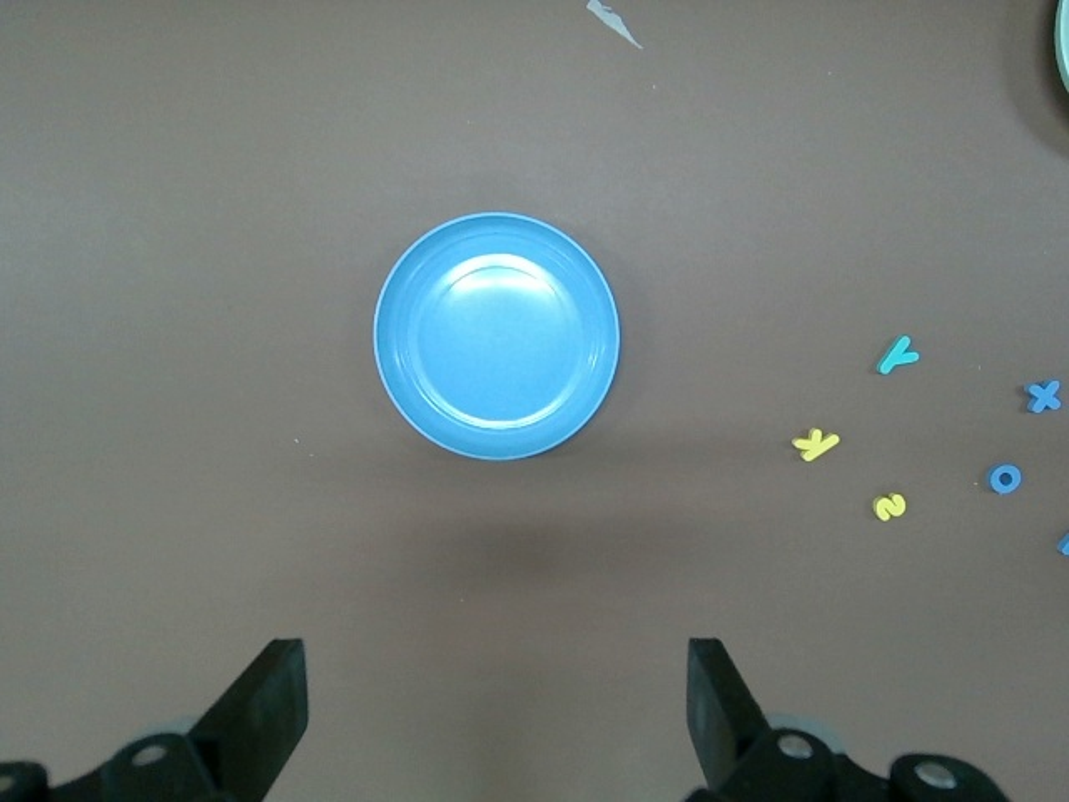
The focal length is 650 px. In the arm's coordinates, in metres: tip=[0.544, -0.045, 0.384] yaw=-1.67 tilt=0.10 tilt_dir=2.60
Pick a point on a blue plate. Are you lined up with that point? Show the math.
Blue plate: at (495, 316)
Going straight down, the gripper lands at: (547, 399)
Gap right in the image: about -0.041 m
Gap up in the image: about 0.069 m
Image right, in the arm's axes = (cos(yaw), sin(yaw)) = (cos(-1.67), sin(-1.67)) = (-0.099, -0.995)
Image up, in the arm's axes = (-sin(yaw), cos(yaw)) = (0.995, -0.099)
Move = gap right * image right + gap up * image up = -0.041 * (-0.099, -0.995) + 0.069 * (0.995, -0.099) = (0.073, 0.034) m
Target = tip + move = (0.544, -0.045) + (0.073, 0.034) = (0.617, -0.011) m
Distance to move = sqrt(0.073^2 + 0.034^2) = 0.081 m
Lined up (within 0.02 m)? 0.081 >= 0.02, so no
